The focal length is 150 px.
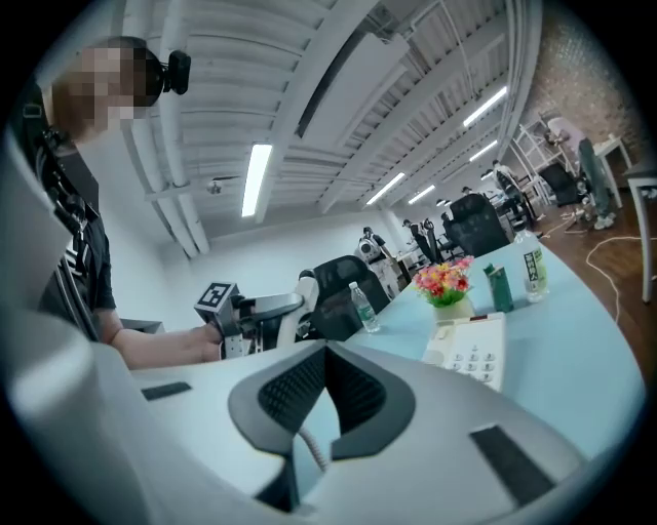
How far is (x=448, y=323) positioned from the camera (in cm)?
27.4

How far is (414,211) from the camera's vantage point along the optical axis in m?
4.82

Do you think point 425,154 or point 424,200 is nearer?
point 425,154

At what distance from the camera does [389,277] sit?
275.1cm

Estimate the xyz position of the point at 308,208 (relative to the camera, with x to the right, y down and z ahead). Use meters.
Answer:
(-0.519, -1.288, 3.718)

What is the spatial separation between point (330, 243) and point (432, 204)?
13.027 ft

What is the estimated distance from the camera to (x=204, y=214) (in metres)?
2.31

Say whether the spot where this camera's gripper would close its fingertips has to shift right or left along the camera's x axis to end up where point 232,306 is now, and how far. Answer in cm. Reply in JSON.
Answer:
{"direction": "left", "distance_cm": 14.4}

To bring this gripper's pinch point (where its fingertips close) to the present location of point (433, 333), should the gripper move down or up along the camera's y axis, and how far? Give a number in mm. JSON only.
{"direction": "down", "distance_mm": 101}

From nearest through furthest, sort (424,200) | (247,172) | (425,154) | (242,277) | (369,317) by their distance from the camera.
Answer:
(369,317) < (247,172) < (242,277) < (425,154) < (424,200)

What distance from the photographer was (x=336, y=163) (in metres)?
2.80

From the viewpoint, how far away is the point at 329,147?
6.191 feet

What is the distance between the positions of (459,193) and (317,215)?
15.214ft

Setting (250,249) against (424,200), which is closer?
(250,249)

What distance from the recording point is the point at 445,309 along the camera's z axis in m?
0.35

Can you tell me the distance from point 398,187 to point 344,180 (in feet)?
8.66

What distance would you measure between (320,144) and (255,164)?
95.4 centimetres

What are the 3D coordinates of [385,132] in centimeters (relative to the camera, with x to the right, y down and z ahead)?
(95.2, -217.7, 211.6)

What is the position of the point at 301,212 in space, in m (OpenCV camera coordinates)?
(-0.669, -1.139, 3.572)

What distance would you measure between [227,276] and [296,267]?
4.274ft

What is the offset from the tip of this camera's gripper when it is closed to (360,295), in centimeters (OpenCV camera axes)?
(13.4, 9.1, 50.9)

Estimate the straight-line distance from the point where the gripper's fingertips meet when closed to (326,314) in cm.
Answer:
62.3

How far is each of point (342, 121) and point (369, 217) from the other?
129.67 inches

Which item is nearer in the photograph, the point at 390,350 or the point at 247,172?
the point at 390,350

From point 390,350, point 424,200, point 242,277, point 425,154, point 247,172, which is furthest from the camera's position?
point 424,200

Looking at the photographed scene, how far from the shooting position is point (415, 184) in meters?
4.29

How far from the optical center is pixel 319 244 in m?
3.51
